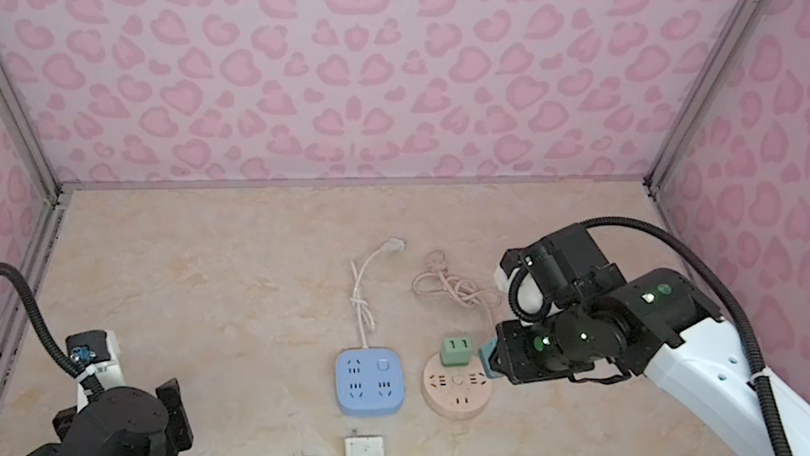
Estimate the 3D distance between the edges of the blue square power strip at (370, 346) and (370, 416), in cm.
10.2
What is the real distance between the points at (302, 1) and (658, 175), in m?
0.770
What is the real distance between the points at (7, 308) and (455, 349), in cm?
77.0
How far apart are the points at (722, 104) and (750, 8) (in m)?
0.161
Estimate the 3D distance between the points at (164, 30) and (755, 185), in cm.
97.5
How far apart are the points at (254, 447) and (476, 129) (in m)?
0.687
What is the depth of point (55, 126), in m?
1.162
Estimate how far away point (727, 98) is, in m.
1.054
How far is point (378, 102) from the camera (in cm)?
113.2
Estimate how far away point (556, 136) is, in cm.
118.7
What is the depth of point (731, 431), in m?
0.466
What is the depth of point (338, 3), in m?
0.994
